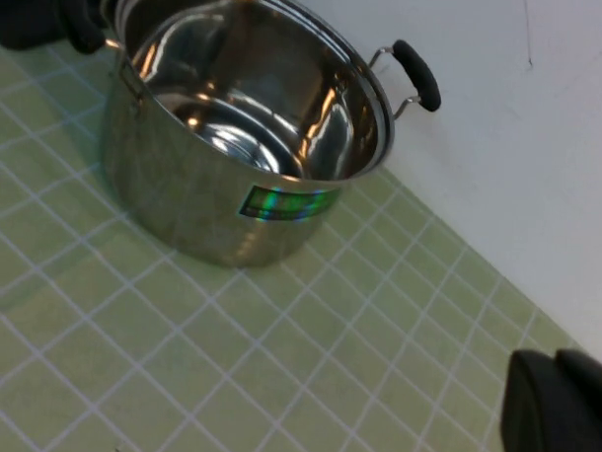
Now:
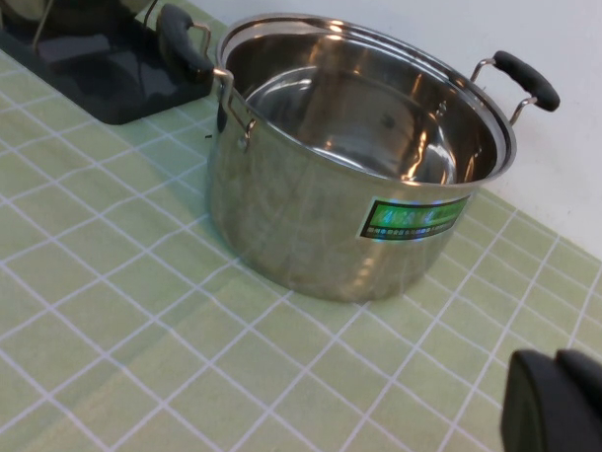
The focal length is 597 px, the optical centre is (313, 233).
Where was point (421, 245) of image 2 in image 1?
[298, 224]
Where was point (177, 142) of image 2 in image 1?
[77, 80]
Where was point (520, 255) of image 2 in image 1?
[396, 230]
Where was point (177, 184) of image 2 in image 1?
[72, 127]
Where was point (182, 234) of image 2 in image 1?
[72, 182]
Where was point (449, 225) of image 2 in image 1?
[324, 209]
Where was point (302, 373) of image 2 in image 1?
[174, 332]
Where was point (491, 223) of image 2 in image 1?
[377, 197]
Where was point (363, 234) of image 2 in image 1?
[242, 212]
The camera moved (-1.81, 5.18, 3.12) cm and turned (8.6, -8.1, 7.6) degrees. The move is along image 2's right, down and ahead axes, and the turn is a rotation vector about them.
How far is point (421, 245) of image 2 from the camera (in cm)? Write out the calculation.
Match in image 1: (298, 224)
Lens distortion: small
Corrected for the turn = (298, 224) rotated by (-8.6, 8.1, -7.6) degrees = (388, 311)
Disparity in y = 311 - 245 = 66 px
Pixels from centre = 311 - 233 = 78 px
Depth = (focal length * move down - pixels from centre * move ahead) / disparity = (597 * 5.18 - 78 * 3.12) / 66 = (3092.46 - 243.36) / 66 = 2849.1 / 66 = 43.2 cm
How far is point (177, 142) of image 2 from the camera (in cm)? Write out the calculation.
Match in image 1: (77, 80)
Lens distortion: small
Corrected for the turn = (77, 80) rotated by (-8.6, 8.1, -7.6) degrees = (163, 202)
Disparity in y = 202 - 142 = 60 px
Pixels from centre = 202 - 233 = -31 px
Depth = (focal length * move down - pixels from centre * move ahead) / disparity = (597 * 5.18 - (-31) * 3.12) / 60 = (3092.46 - (-96.72)) / 60 = 3189.18 / 60 = 53.2 cm
